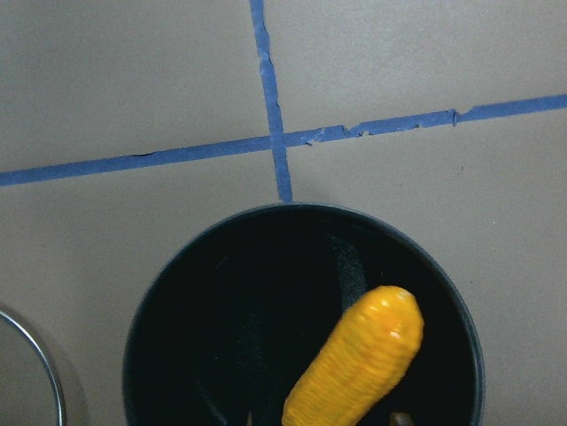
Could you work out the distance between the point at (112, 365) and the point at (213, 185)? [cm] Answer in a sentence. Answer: distance from the point at (112, 365) to the point at (213, 185) is roughly 14.5 cm
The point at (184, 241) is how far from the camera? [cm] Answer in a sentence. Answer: The point at (184, 241) is at a depth of 29.0 cm.
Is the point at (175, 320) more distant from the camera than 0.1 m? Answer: yes
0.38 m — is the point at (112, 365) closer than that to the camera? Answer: yes
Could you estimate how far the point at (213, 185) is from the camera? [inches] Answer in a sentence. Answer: The point at (213, 185) is at a depth of 11.5 in.
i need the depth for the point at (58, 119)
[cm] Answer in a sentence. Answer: The range from the camera to the point at (58, 119) is 29.6 cm.
